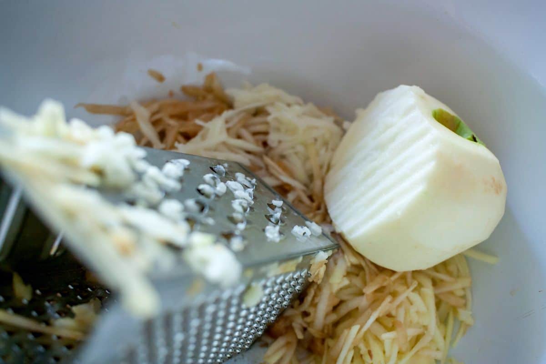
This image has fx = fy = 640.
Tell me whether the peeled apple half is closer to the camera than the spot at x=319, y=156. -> Yes.
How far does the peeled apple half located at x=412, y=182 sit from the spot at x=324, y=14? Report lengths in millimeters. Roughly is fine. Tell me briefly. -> It comes to 99 mm.
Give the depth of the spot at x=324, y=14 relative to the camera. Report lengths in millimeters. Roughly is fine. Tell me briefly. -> Estimated at 288 mm.
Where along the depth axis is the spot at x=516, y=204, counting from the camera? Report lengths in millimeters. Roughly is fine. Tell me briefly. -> I'd say 259 mm.
